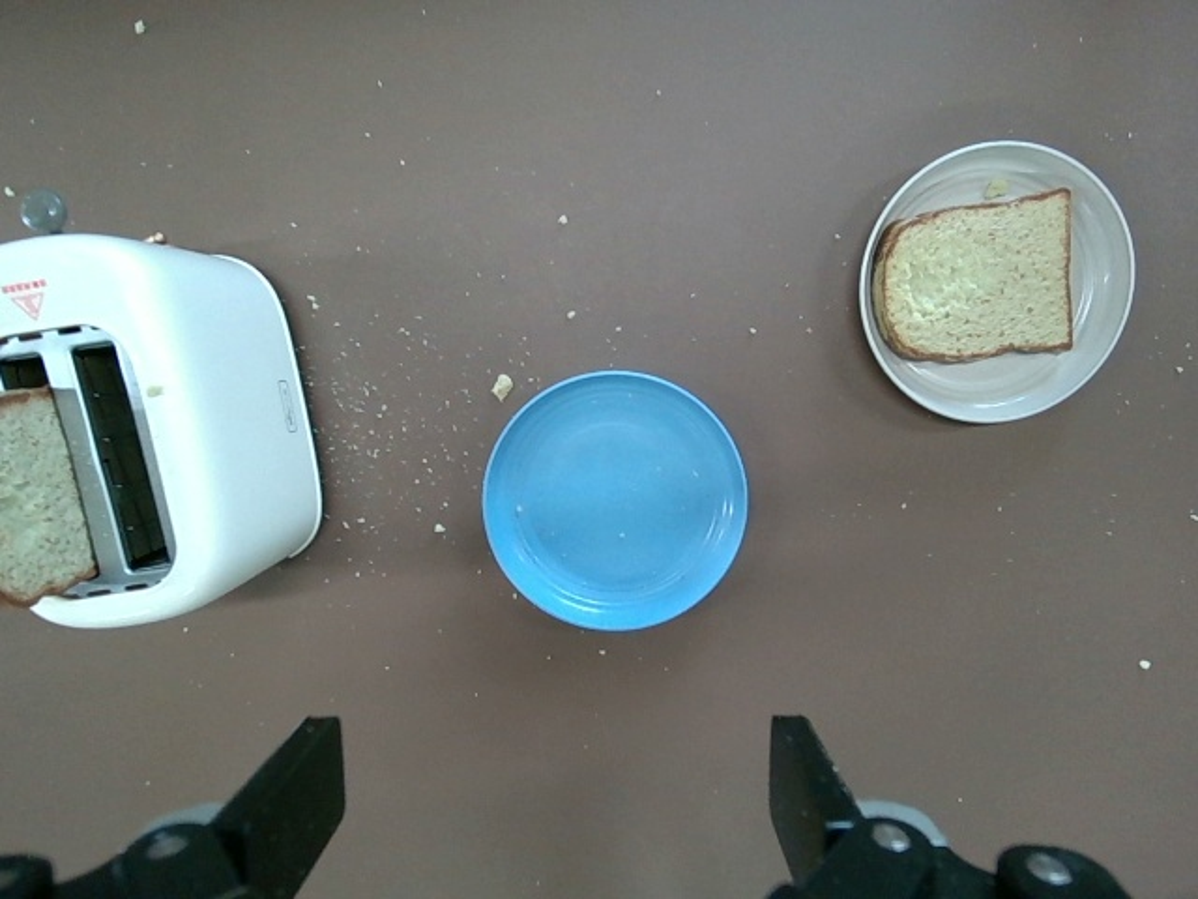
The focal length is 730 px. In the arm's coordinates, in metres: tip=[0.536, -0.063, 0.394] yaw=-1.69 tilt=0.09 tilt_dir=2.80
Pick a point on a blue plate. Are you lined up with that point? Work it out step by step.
Blue plate: pixel (613, 486)
Where the gripper would land: (602, 449)
Error right in the picture ≈ 0.008 m
Error up in the picture ≈ -0.028 m
Picture right, in the arm's axes = (cos(yaw), sin(yaw)) = (cos(-1.69), sin(-1.69)) = (-0.119, -0.993)
Picture up, in the arm's axes = (-sin(yaw), cos(yaw)) = (0.993, -0.119)
Move = error right * picture right + error up * picture up = 0.008 * (-0.119, -0.993) + (-0.028) * (0.993, -0.119) = (-0.029, -0.005) m
Goal = tip + move = (0.536, -0.063) + (-0.029, -0.005) = (0.507, -0.068) m
Distance to move = sqrt((-0.029)^2 + (-0.005)^2) = 0.029 m
Lined up (within 0.02 m)? 0.029 >= 0.02, so no
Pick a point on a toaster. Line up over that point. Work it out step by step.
Toaster: pixel (160, 347)
Where the gripper would land: (602, 449)
Error right in the picture ≈ -0.235 m
Error up in the picture ≈ 0.086 m
Picture right, in the arm's axes = (cos(yaw), sin(yaw)) = (cos(-1.69), sin(-1.69)) = (-0.119, -0.993)
Picture up, in the arm's axes = (-sin(yaw), cos(yaw)) = (0.993, -0.119)
Move = error right * picture right + error up * picture up = -0.235 * (-0.119, -0.993) + 0.086 * (0.993, -0.119) = (0.113, 0.223) m
Goal = tip + move = (0.536, -0.063) + (0.113, 0.223) = (0.649, 0.160) m
Distance to move = sqrt(0.113^2 + 0.223^2) = 0.250 m
Lined up already (within 0.02 m)? 0.250 >= 0.02, so no
